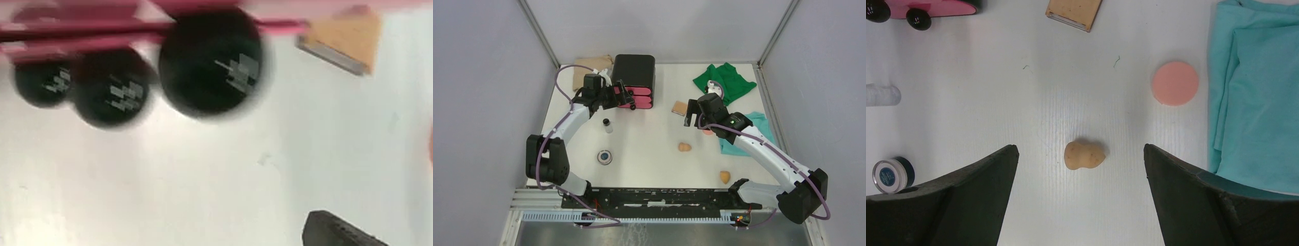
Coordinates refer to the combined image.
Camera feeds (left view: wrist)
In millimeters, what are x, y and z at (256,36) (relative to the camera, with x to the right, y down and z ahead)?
(10, -21, 141)

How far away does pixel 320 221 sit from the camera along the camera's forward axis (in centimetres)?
13.9

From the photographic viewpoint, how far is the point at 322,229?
135 millimetres

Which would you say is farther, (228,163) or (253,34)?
(228,163)

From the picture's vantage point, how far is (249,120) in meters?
0.353

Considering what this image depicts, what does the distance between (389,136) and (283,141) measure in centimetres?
11.2

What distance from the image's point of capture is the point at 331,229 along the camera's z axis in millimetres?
130

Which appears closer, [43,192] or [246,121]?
[43,192]

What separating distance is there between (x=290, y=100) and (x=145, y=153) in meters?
0.116

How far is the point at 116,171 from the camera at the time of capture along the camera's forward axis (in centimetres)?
29.5

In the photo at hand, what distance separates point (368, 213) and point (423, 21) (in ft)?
0.527

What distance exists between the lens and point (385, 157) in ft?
1.441

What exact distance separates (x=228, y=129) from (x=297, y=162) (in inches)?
2.56

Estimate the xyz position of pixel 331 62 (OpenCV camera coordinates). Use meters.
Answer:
(0.079, -0.042, 0.397)

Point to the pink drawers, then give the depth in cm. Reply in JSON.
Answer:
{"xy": [116, 5], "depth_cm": 11.6}

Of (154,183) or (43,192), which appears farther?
(154,183)

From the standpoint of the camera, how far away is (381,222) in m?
0.441

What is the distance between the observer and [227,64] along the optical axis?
0.136 metres
